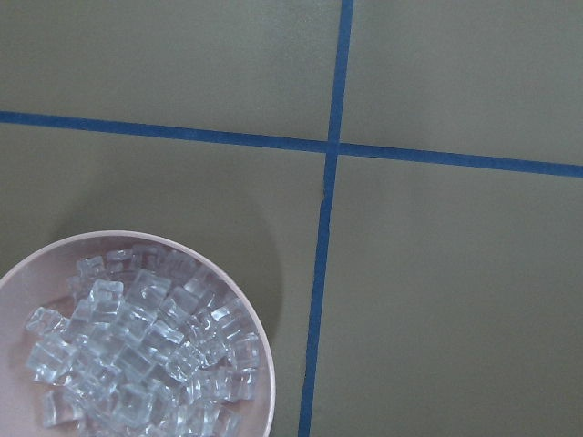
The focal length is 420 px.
the point at column 175, row 356 distance from lens	311 millimetres
the point at column 137, row 248 distance from lens	308 millimetres
the point at column 22, row 257 distance from lens	363 millimetres
